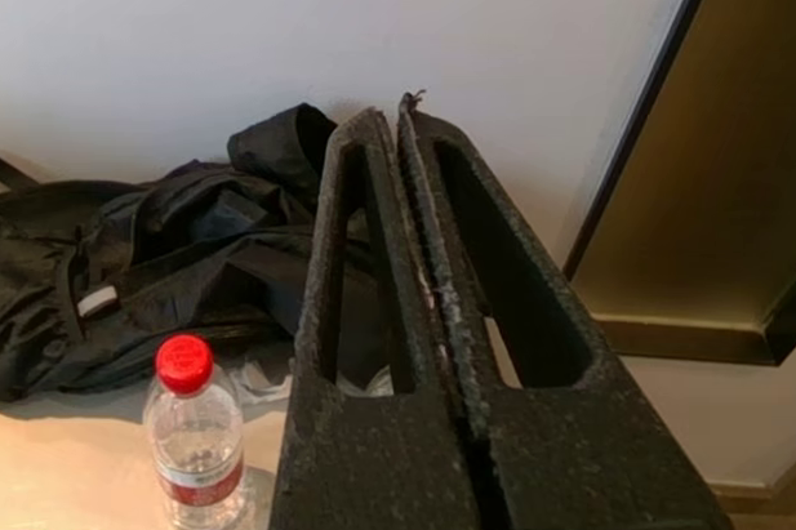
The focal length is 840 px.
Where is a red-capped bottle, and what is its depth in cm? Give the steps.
Position in the image: (192, 414)
Opposite edges: (151, 444), (241, 422)
Apparent size = √((241 − 151)² + (444 − 422)²) = 93 px
True size ≈ 5.7 cm
Distance = focal length × true size ÷ apparent size = 840 × 5.7 ÷ 93 = 51.5 cm
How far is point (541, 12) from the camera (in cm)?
64.3
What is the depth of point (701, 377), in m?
1.091
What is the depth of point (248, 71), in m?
0.714
